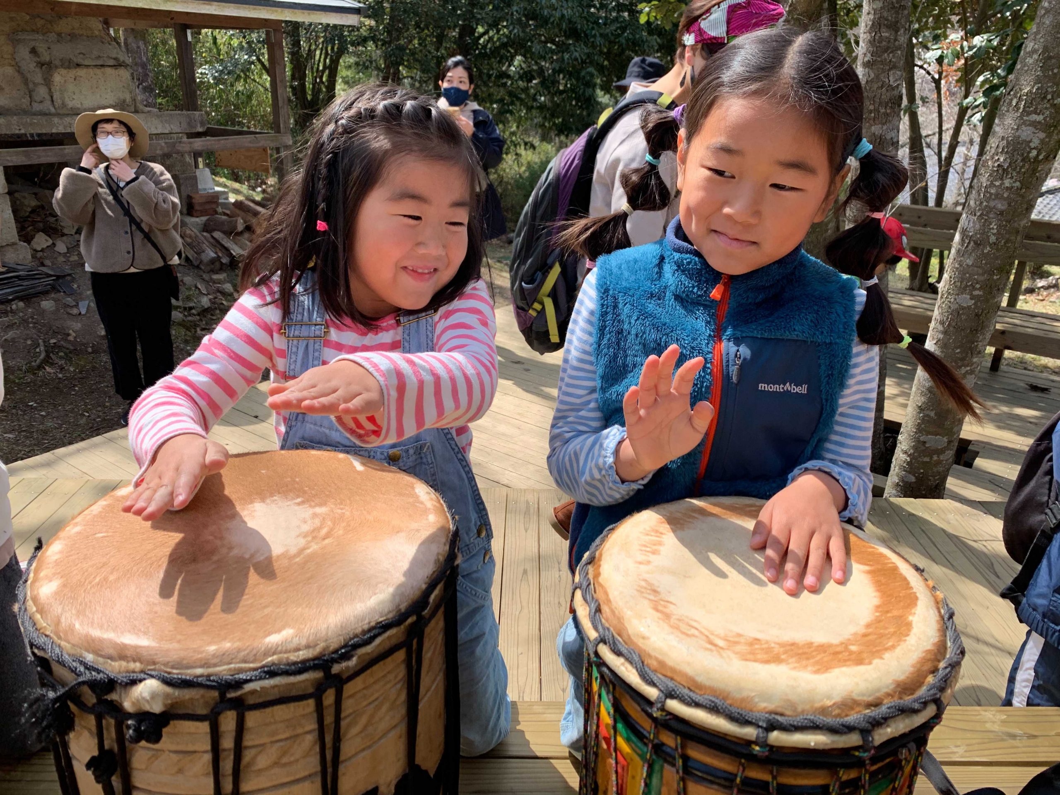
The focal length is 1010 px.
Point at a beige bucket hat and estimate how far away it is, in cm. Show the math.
Pixel: (121, 116)
Edges: (73, 123), (150, 138)
Size in pixels = √((150 − 73)² + (138 − 123)²) = 78 px
Actual size ≈ 37.8 cm
Depth = focal length × actual size / size in pixels = 1010 × 37.8 / 78 = 489.5 cm
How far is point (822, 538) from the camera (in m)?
2.21
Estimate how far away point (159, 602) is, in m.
2.06
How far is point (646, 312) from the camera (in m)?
2.42
